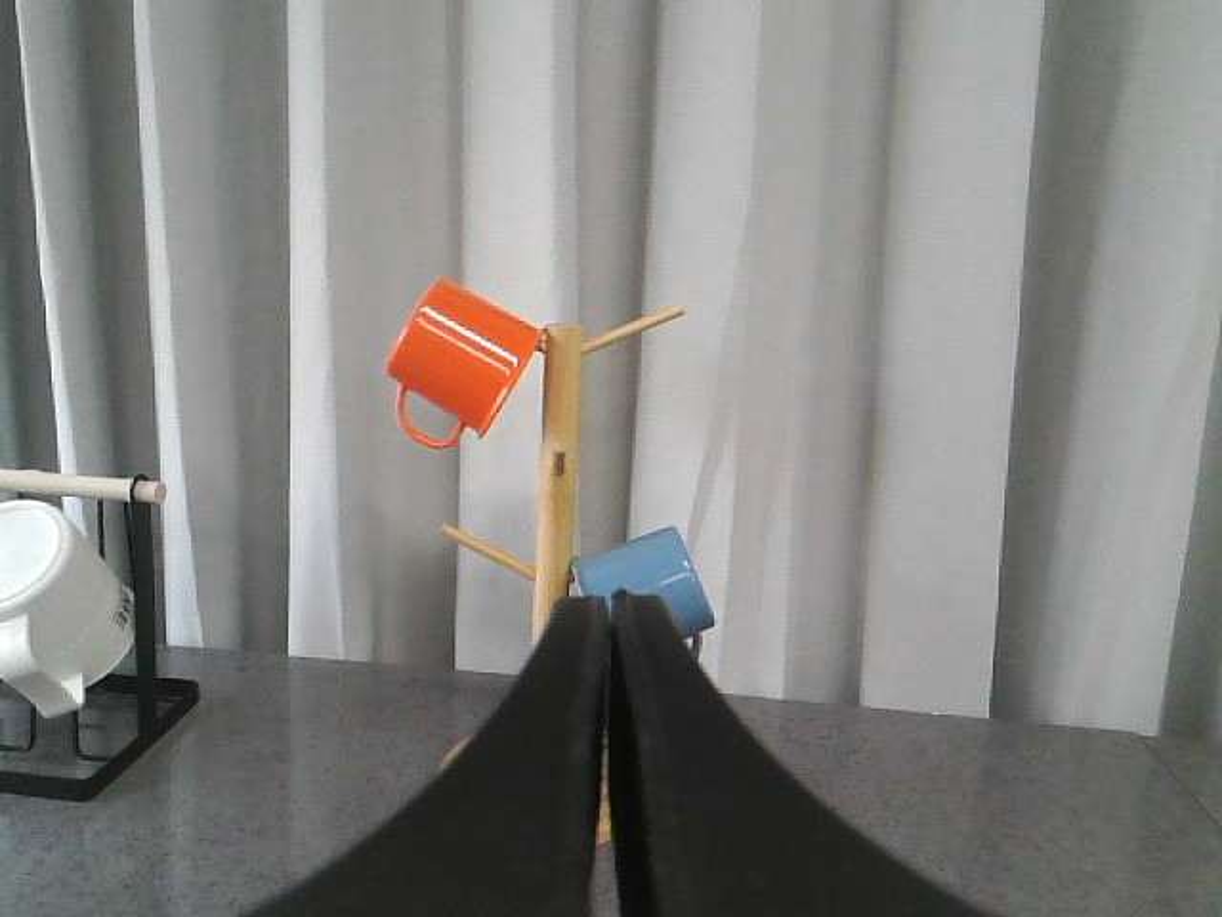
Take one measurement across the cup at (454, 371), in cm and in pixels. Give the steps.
Actual span ~ 6.6 cm
Endpoints: (397, 340), (504, 398)
Span in pixels = sqrt((504 - 397)**2 + (398 - 340)**2) = 122 px
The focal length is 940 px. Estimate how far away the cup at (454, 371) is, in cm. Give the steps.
Distance from the camera = focal length * actual span / span in pixels = 940 * 6.6 / 122 = 50.9 cm
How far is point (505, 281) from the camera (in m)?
0.664
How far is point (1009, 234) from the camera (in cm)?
62.9
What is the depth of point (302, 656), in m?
0.751
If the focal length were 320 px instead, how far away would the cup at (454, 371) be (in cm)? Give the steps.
Distance from the camera = focal length * actual span / span in pixels = 320 * 6.6 / 122 = 17.3 cm
